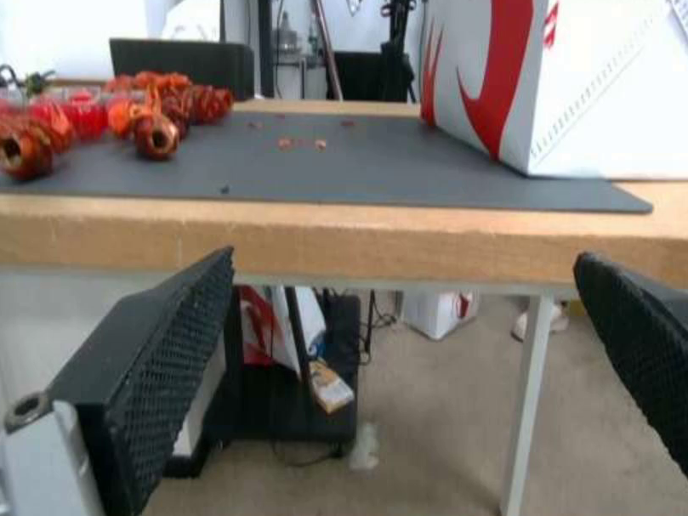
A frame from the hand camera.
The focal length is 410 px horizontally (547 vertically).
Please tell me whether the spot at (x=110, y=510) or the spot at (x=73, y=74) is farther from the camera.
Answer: The spot at (x=73, y=74)
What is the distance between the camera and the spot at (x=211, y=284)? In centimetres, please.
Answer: ~11.2 centimetres
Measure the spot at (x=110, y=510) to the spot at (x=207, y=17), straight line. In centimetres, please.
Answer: ~81.3 centimetres
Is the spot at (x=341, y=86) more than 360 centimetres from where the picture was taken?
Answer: Nope
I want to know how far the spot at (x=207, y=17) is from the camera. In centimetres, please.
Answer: ~77.1 centimetres
